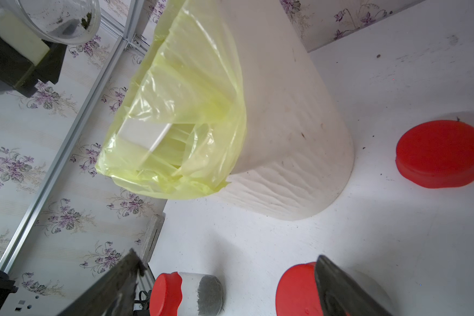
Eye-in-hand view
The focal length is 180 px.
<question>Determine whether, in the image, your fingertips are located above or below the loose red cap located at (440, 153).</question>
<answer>Below.</answer>
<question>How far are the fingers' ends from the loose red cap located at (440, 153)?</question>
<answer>Roughly 26 cm.</answer>
